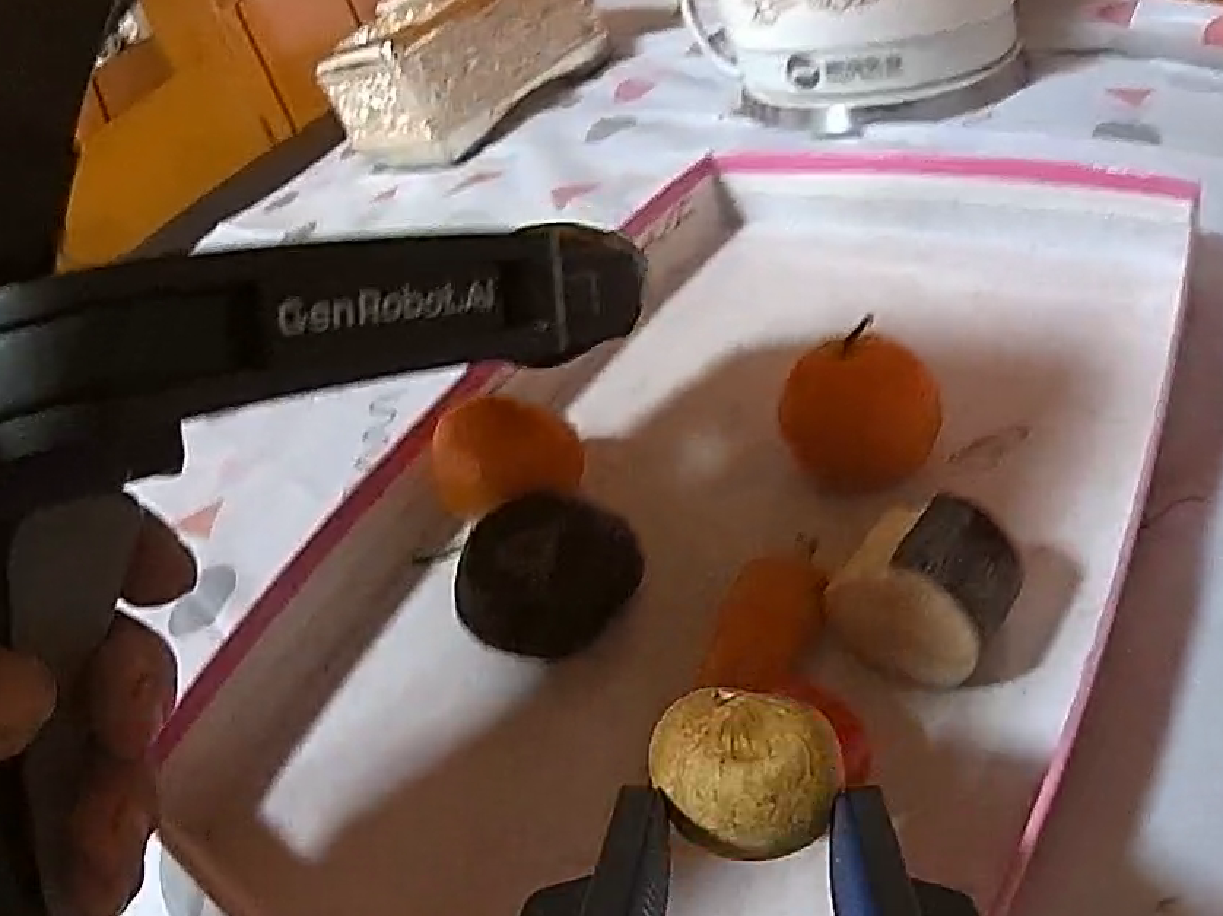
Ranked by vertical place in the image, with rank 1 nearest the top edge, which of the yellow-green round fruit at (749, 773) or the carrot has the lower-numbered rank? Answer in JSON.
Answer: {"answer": "the carrot"}
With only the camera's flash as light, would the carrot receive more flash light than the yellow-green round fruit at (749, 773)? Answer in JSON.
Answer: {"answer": "no"}
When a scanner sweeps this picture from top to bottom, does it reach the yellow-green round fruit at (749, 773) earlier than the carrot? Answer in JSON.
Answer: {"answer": "no"}
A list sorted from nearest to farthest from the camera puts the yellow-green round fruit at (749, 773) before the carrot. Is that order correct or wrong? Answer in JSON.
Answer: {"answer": "correct"}
